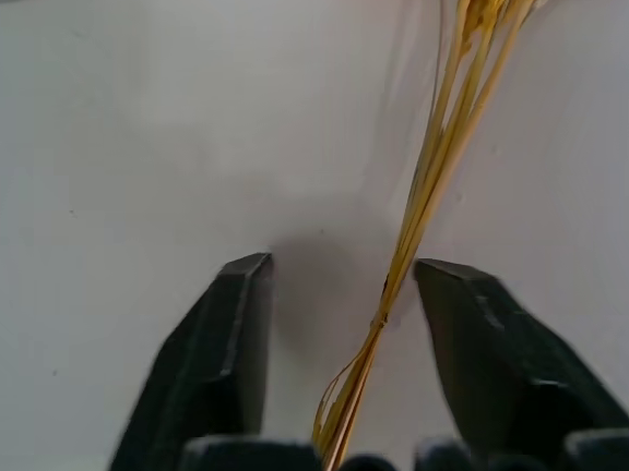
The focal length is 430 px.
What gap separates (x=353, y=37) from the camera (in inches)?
4.89

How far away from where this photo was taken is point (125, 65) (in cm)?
12.3

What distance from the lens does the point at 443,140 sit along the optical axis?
0.365 ft

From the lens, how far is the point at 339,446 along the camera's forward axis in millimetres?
104

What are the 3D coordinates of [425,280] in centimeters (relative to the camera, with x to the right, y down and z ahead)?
(2.6, 1.0, 10.1)

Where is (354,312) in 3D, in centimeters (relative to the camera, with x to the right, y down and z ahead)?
(1.0, 2.0, 11.4)

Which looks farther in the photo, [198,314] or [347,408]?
[347,408]

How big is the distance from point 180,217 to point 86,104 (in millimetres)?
43

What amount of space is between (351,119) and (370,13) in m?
0.033

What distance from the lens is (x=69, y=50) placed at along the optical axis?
12.3cm

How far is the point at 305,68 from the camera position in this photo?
0.406ft

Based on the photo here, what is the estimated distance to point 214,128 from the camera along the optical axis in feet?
0.399

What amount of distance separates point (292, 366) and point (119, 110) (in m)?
0.086

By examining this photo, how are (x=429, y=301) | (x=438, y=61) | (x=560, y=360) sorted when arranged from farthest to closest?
1. (x=438, y=61)
2. (x=429, y=301)
3. (x=560, y=360)

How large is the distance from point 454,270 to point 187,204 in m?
0.072

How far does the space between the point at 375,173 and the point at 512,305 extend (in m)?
0.057

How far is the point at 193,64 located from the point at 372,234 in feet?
0.233

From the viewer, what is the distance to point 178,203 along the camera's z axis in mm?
119

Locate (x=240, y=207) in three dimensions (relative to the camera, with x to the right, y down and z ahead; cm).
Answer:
(-2.0, -0.8, 11.9)

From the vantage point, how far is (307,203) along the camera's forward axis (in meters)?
0.119

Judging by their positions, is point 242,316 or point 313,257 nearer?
point 242,316

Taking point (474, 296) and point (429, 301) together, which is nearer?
point (474, 296)

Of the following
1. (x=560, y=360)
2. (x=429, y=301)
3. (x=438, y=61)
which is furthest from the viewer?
(x=438, y=61)
